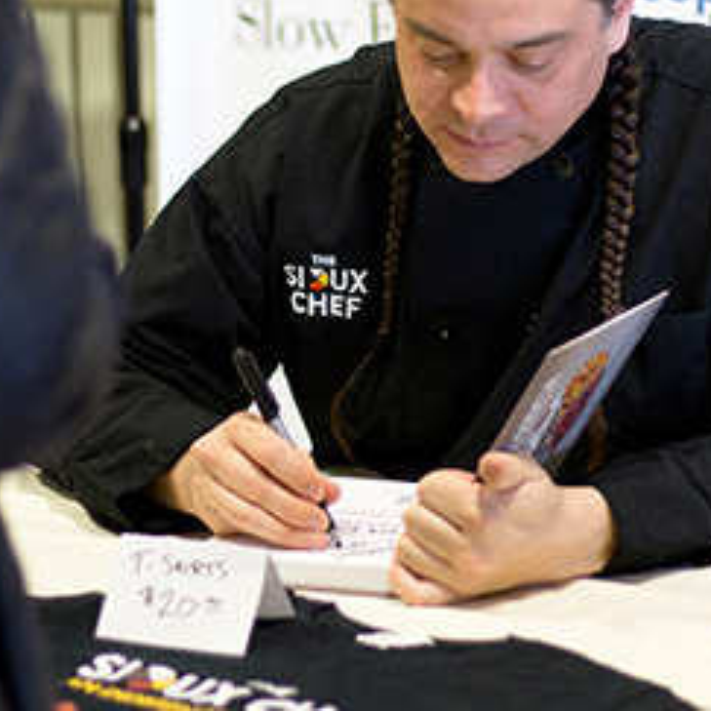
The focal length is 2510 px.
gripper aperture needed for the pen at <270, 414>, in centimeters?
Just about 1.1 cm.
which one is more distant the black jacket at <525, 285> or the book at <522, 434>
The black jacket sits farther back.
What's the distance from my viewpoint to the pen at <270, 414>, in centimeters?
Roughly 167.2 cm.
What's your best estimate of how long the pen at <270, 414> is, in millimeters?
146 mm end to end.
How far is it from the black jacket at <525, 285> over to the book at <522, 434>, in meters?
Around 0.293 m.
